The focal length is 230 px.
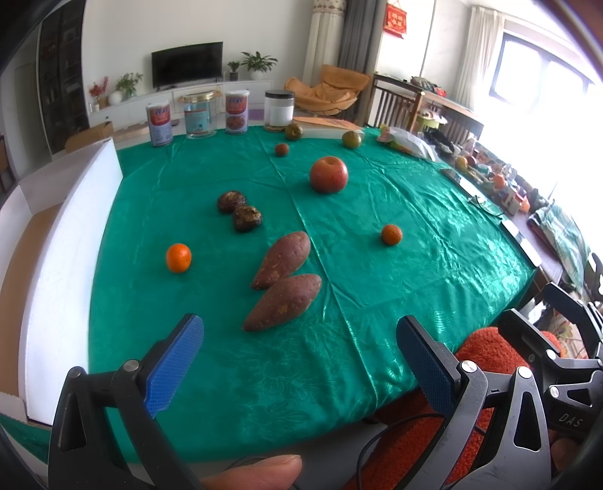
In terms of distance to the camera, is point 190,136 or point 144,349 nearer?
point 144,349

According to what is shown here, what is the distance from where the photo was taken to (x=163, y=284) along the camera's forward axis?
239 millimetres

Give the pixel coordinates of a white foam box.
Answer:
(64, 241)

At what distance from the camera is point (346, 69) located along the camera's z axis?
2.07 m

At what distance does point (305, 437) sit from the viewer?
0.16 meters

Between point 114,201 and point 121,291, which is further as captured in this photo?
point 114,201

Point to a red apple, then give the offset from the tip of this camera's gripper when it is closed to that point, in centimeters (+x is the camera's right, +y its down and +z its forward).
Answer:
(328, 174), offset (4.9, -15.7, 23.2)

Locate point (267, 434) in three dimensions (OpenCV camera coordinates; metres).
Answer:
(-0.026, 0.158, 0.152)

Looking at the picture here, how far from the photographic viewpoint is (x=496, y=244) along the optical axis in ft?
1.23

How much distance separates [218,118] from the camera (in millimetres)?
575

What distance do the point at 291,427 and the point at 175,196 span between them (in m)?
0.38

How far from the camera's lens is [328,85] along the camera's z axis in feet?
6.62

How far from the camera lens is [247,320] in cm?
20.6

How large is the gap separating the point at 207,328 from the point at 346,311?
0.487ft

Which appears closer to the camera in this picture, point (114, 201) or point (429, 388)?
point (429, 388)

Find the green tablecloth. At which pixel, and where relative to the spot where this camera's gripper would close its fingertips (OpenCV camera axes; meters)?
[413,211], offset (0.220, -0.107, 0.269)

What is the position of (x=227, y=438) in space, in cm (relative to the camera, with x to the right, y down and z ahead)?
(-6.0, 16.1, 14.3)

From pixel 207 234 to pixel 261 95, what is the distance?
2784 mm

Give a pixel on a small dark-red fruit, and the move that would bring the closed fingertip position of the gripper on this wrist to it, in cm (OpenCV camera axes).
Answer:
(282, 150), offset (-3.5, -24.9, 34.0)

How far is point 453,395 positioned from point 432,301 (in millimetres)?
243

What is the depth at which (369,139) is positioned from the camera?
65.4 centimetres
